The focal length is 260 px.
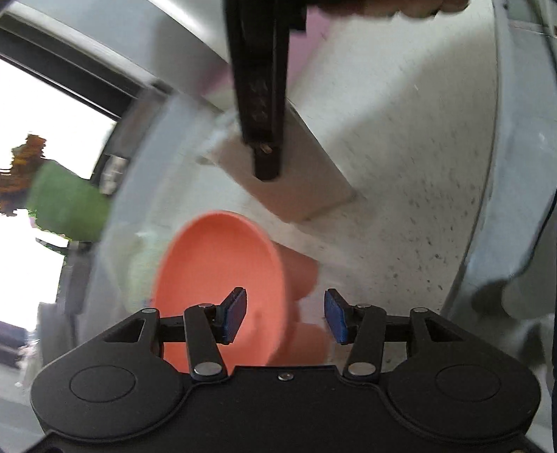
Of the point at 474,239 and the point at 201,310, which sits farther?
the point at 474,239

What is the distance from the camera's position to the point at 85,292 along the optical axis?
367mm

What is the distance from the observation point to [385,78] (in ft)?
0.759

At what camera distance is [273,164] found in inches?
5.79

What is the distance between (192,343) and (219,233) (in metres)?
0.121

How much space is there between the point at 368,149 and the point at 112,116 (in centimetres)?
53.9

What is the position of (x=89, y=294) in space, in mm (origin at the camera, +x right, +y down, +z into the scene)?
(-335, 118, 365)

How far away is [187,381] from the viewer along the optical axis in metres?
0.054

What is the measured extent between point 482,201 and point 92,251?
0.554 m

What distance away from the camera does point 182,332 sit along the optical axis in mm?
94

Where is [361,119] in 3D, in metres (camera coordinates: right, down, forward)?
(0.081, -0.106, 0.235)

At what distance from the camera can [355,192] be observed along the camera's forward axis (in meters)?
0.213

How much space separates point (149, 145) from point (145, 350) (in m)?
0.386

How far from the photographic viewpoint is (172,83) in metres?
0.356

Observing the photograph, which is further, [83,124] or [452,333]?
[83,124]

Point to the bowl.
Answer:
(218, 279)

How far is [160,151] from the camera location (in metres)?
0.383
